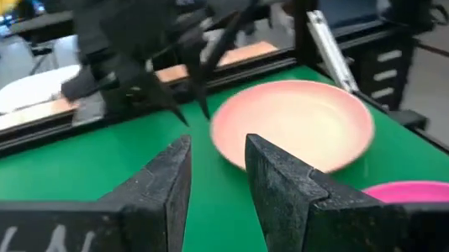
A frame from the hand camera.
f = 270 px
**Question:** Identify whether the light pink plate at pixel (314, 120) is left or right of the gripper in the image.
**Answer:** I'd say right.

**Question:** In this picture, how far from the camera is the light pink plate at pixel (314, 120)? I need it in m.
**Answer:** Around 0.384 m.

